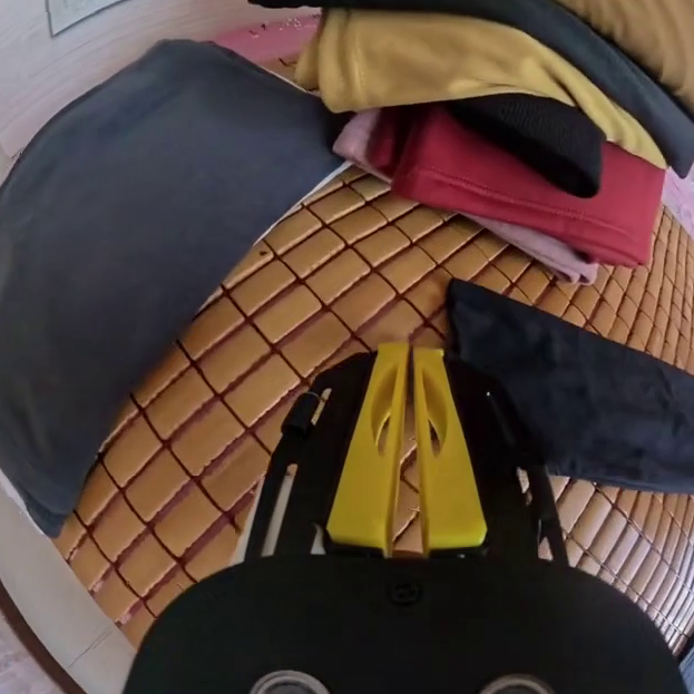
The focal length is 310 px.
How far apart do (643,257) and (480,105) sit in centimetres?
23.0

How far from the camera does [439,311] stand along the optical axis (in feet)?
0.763

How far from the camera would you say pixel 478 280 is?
24.7cm

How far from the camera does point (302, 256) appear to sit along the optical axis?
0.235m

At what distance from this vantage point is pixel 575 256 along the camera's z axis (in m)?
0.221

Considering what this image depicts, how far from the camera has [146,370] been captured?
0.606 feet

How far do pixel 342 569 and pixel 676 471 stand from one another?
0.379 meters

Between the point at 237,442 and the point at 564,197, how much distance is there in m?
0.282

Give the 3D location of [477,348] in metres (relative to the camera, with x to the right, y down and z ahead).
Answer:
(0.095, 0.001, 0.216)

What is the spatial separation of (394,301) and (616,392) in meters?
0.227

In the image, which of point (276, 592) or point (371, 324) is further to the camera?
point (371, 324)

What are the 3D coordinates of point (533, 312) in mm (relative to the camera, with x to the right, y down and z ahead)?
(156, -30, 231)

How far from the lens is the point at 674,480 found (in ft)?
0.603

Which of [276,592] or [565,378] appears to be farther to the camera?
[565,378]

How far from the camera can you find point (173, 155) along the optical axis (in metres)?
0.188

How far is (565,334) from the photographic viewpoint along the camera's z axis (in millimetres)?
230

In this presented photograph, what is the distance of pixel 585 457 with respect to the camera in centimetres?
19.0

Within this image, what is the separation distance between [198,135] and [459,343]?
253 mm

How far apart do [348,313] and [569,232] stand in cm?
18.2

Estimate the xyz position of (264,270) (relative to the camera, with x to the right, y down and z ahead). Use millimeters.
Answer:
(-63, -56, 229)

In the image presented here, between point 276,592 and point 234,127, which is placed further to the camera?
point 234,127
